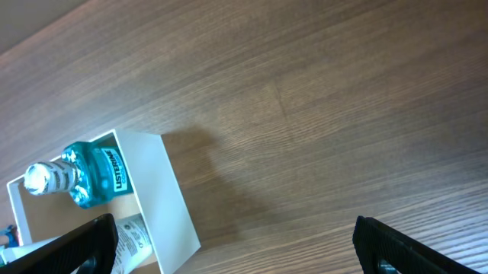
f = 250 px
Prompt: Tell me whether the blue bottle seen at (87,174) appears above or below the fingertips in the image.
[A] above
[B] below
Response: A

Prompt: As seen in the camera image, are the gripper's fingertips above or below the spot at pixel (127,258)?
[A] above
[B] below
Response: A

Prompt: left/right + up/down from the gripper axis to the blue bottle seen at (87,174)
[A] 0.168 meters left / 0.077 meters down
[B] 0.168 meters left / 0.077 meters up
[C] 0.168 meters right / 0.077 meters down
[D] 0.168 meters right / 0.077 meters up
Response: A

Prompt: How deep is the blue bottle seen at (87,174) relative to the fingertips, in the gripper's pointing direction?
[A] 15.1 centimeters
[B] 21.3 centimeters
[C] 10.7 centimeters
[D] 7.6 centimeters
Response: A

